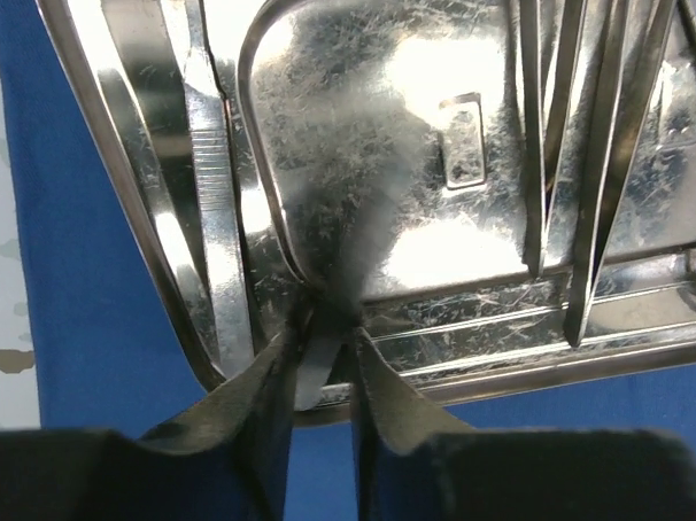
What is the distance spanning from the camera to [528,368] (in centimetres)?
15.3

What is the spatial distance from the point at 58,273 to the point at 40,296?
0.011 metres

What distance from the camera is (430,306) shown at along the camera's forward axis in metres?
0.143

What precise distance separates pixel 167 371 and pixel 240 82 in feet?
0.322

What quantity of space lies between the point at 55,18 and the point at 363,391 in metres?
0.114

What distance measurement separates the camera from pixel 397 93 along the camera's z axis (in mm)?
118

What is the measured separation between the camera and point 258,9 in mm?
109

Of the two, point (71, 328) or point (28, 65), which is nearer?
point (28, 65)

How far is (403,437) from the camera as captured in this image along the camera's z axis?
0.110 ft

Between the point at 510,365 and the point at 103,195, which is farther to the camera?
the point at 510,365

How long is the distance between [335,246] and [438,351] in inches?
1.98

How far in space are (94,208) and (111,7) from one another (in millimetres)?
54

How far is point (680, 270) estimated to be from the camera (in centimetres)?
13.9

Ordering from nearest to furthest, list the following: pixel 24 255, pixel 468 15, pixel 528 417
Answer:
pixel 468 15 < pixel 24 255 < pixel 528 417

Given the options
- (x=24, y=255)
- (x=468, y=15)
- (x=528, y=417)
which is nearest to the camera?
(x=468, y=15)

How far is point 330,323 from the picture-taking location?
0.470 feet

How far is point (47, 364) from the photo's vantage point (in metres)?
0.152

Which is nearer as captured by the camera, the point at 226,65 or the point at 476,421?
the point at 226,65

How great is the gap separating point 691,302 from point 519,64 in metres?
0.098

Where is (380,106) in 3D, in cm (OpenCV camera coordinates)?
(0.9, -4.1, 12.0)

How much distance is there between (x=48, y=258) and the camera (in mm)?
136

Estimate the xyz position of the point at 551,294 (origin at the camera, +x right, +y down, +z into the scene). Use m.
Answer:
(0.065, 0.011, 0.142)

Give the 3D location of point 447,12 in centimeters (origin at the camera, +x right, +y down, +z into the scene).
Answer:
(2.5, -6.2, 11.1)
